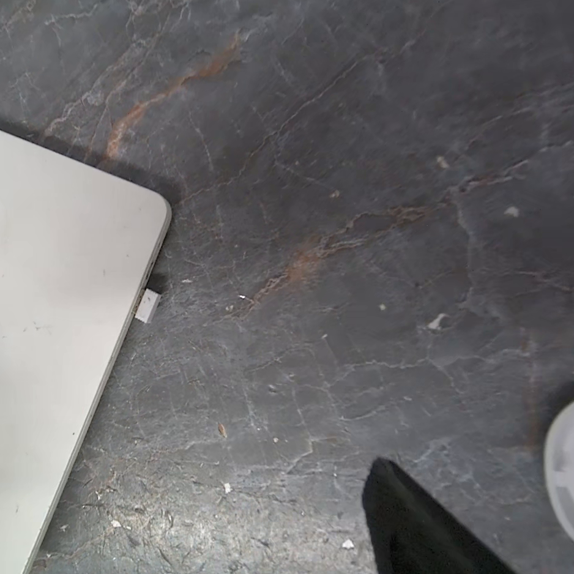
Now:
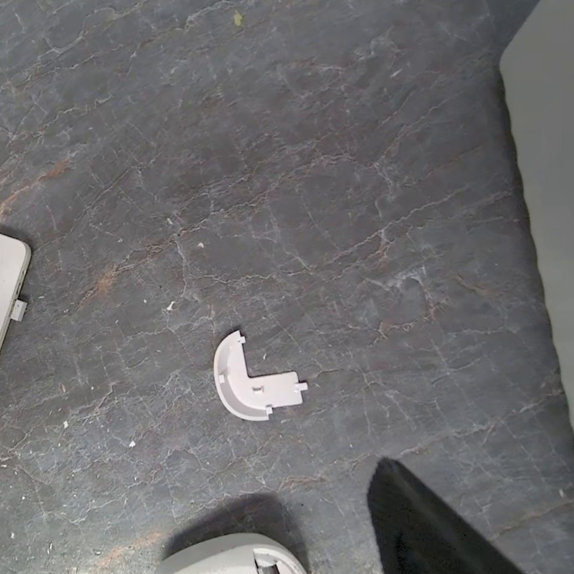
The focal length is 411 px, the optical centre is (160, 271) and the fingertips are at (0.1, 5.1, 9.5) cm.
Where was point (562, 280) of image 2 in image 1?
out of view
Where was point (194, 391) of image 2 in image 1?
[479, 480]
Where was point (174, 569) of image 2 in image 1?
out of view
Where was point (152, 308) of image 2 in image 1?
[398, 322]
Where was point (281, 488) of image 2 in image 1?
out of view
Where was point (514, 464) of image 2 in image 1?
out of view
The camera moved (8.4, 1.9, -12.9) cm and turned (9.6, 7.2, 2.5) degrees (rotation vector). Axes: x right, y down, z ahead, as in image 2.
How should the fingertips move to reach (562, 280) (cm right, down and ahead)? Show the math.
In image 1: out of view, so can't triangulate
Depth by eye ~ 22.0 cm
Right of the camera = (x - centre x) * depth / focal length = (562 - 160) * 22.0 / 411 = 21.5 cm
Down from the camera = (y - centre y) * depth / focal length = (280 - 271) * 22.0 / 411 = 0.5 cm
Offset = (right, down, depth) - fingertips = (21.5, 0.5, 22.0) - (0.1, 5.1, 9.5) = (21.4, -4.6, 12.5) cm
Between the fingers? no
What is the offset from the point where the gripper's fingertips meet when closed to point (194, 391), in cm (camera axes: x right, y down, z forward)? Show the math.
In image 1: (479, 480)
Lens distortion: small
With the camera's turn undone = (479, 480) rotated by (-9.6, -7.2, -2.5) degrees = (439, 537)
Parallax in x = 439 - 194 = 245 px
Pixels from centre = 439 - 160 = 279 px
Depth = (focal length * move right - pixels from centre * move ahead) / parallax = (411 * 8.4 - 279 * (-12.9)) / 245 = (3452.4 - (-3599.1)) / 245 = 7051.5 / 245 = 28.8 cm
Right of the camera ~ 2.4 cm
Down from the camera ~ 7.9 cm
Offset = (right, down, depth) - fingertips = (2.4, 7.9, 28.8) - (0.1, 5.1, 9.5) = (2.3, 2.8, 19.3) cm
Between the fingers? no
